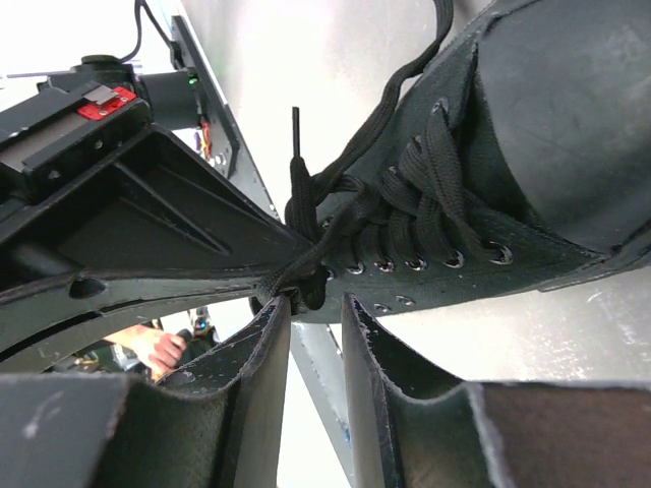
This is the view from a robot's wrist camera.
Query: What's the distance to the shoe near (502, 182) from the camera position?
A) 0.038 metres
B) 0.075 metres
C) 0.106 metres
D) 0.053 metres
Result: C
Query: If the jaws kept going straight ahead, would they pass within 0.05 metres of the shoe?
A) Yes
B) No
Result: B
